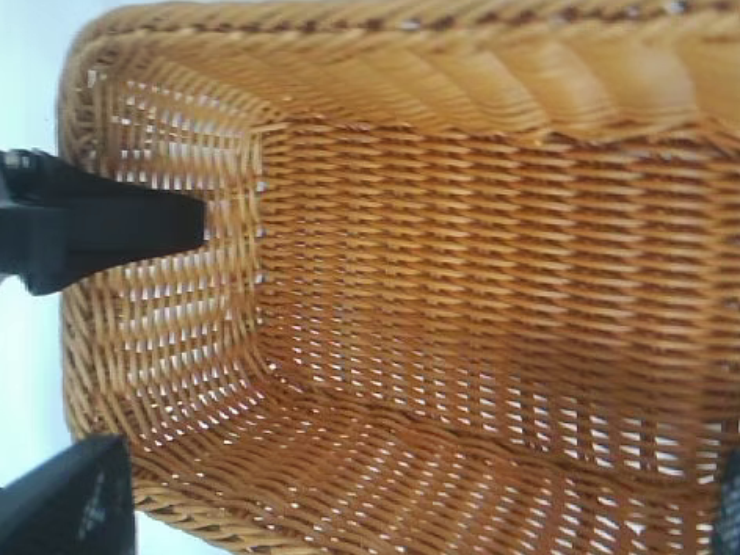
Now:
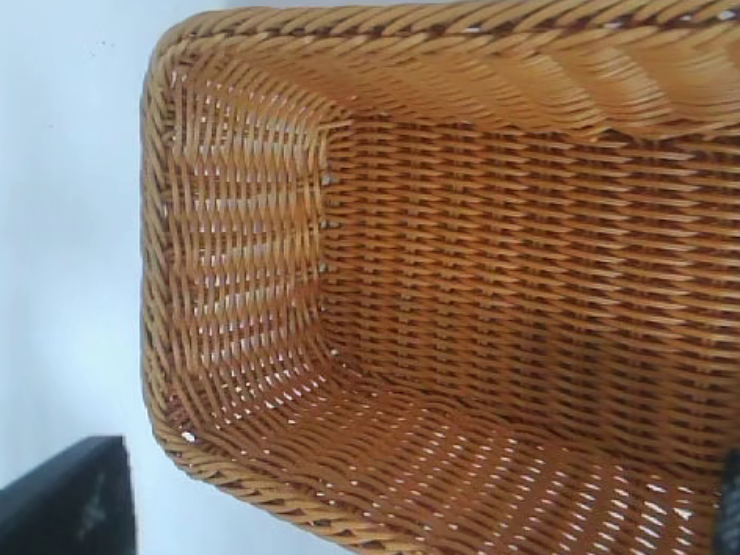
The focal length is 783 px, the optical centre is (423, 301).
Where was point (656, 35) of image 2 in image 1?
[601, 30]
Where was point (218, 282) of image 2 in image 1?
[146, 296]
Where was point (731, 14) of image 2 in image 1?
[678, 7]
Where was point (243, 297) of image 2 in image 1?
[174, 311]
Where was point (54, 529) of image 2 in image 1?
on the gripper
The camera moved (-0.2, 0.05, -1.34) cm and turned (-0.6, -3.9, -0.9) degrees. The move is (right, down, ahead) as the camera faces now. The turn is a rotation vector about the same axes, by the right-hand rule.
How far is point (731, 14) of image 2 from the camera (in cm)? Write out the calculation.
In image 1: (678, 7)
Lens distortion: small
Without the rotation = (678, 7) rotated by (0.6, 3.9, 0.9) degrees = (744, -5)
Disparity in y = -5 - 14 = -19 px
Pixels from centre = -5 - 301 = -306 px
Depth = (focal length * move down - pixels from centre * move ahead) / disparity = (783 * 0.05 - (-306) * (-1.34)) / (-19) = (39.15 - 410.04) / (-19) = -370.89 / (-19) = 19.5 cm
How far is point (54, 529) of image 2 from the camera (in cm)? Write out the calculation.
In image 1: it moves with the camera, so can't triangulate
Depth by eye: about 9.5 cm
